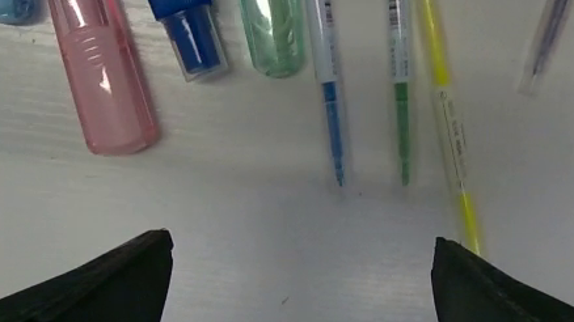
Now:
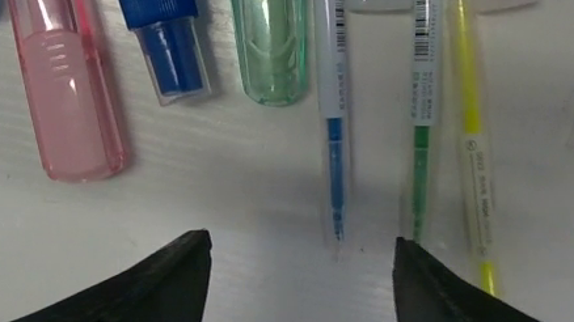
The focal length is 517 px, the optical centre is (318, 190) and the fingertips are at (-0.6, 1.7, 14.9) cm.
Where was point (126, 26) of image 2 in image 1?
[153, 18]
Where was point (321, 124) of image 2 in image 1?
[318, 88]
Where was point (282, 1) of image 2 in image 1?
out of view
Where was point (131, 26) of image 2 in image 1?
[159, 17]
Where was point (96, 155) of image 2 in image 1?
[132, 130]
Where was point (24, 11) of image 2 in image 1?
[62, 12]
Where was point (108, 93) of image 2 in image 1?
[138, 77]
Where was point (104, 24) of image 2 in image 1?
[128, 19]
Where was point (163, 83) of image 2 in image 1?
[187, 62]
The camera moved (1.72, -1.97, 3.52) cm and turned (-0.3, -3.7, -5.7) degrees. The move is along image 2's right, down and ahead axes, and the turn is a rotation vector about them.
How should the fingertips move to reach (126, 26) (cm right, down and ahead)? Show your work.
Match in image 1: (153, 18)
Lens distortion: small
With the camera's turn undone = (153, 18) rotated by (0.3, 3.7, 5.7) degrees = (206, 4)
Disparity in x = 206 - 126 = 80 px
Pixels from centre = 206 - 318 = -112 px
Depth = (focal length * move right - pixels from centre * move ahead) / disparity = (517 * 1.72 - (-112) * 3.52) / 80 = (889.24 - (-394.24)) / 80 = 1283.48 / 80 = 16.0 cm
Right of the camera = (x - centre x) * depth / focal length = (126 - 318) * 16.0 / 517 = -5.9 cm
Down from the camera = (y - centre y) * depth / focal length = (26 - 190) * 16.0 / 517 = -5.1 cm
Offset = (right, down, depth) - fingertips = (-5.9, -5.1, 16.0) - (-0.6, 1.7, 14.9) = (-5.3, -6.8, 1.1) cm
Between the fingers? no
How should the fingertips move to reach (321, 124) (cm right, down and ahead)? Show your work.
Match in image 1: (318, 88)
Lens distortion: small
With the camera's turn undone = (318, 88) rotated by (0.3, 3.7, 5.7) degrees = (362, 87)
Disparity in x = 362 - 321 = 41 px
Pixels from centre = 362 - 318 = 44 px
Depth = (focal length * move right - pixels from centre * move ahead) / disparity = (517 * 1.72 - 44 * 3.52) / 41 = (889.24 - 154.88) / 41 = 734.36 / 41 = 17.9 cm
Right of the camera = (x - centre x) * depth / focal length = (321 - 318) * 17.9 / 517 = 0.1 cm
Down from the camera = (y - centre y) * depth / focal length = (124 - 190) * 17.9 / 517 = -2.3 cm
Offset = (right, down, depth) - fingertips = (0.1, -2.3, 17.9) - (-0.6, 1.7, 14.9) = (0.7, -4.0, 3.0) cm
Between the fingers? no
